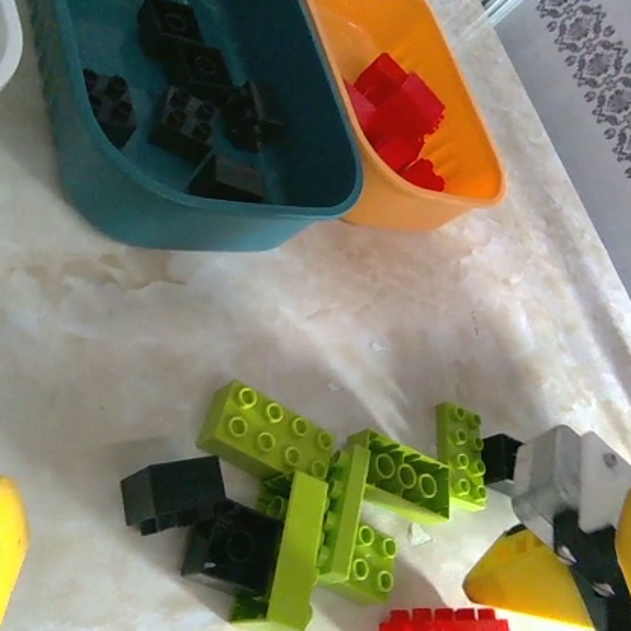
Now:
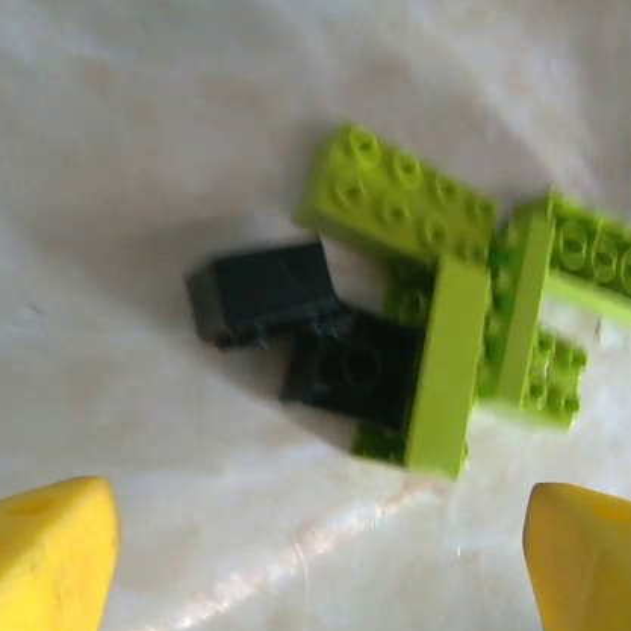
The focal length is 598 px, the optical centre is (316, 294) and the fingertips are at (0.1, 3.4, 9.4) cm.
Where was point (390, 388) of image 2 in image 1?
[259, 565]
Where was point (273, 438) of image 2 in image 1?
[173, 605]
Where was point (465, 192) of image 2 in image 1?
[312, 428]
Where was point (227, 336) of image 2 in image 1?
[151, 520]
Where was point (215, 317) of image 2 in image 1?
[146, 506]
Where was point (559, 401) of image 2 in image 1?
[377, 580]
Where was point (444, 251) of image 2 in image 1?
[297, 469]
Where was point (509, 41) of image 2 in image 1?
[345, 328]
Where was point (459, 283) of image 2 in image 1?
[306, 489]
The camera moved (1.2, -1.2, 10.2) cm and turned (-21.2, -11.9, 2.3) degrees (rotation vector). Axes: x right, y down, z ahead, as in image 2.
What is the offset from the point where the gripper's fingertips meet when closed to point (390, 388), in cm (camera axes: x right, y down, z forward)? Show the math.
Match in image 1: (259, 565)
Lens distortion: small
Without the rotation = (259, 565) rotated by (21.2, 11.9, -2.3) degrees = (390, 327)
Shift in y = 327 - 388 = -61 px
Pixels from centre = 327 - 294 = 33 px
Depth = (focal length * move down - pixels from centre * move ahead) / shift = (598 * (-1.2) - 33 * 10.2) / (-61) = (-717.6 - 336.6) / (-61) = -1054.2 / (-61) = 17.3 cm
Right of the camera = (x - centre x) * depth / focal length = (390 - 316) * 17.3 / 598 = 2.1 cm
Down from the camera = (y - centre y) * depth / focal length = (388 - 294) * 17.3 / 598 = 2.7 cm
From the fingertips = (right, down, depth) - fingertips = (2.1, 2.7, 17.3) - (0.1, 3.4, 9.4) = (2.0, -0.7, 7.9) cm
Between the fingers? no
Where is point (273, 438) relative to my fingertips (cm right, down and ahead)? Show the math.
Match in image 1: (173, 605)
Lens distortion: small
Without the rotation = (173, 605) rotated by (21.2, 11.9, -2.3) degrees = (316, 358)
Shift in y = 358 - 438 = -80 px
Pixels from centre = 358 - 294 = 64 px
Depth = (focal length * move down - pixels from centre * move ahead) / shift = (598 * (-1.2) - 64 * 10.2) / (-80) = (-717.6 - 652.8) / (-80) = -1370.4 / (-80) = 17.1 cm
Right of the camera = (x - centre x) * depth / focal length = (273 - 316) * 17.1 / 598 = -1.2 cm
Down from the camera = (y - centre y) * depth / focal length = (438 - 294) * 17.1 / 598 = 4.1 cm
From the fingertips = (right, down, depth) - fingertips = (-1.2, 4.1, 17.1) - (0.1, 3.4, 9.4) = (-1.3, 0.7, 7.7) cm
Between the fingers? no
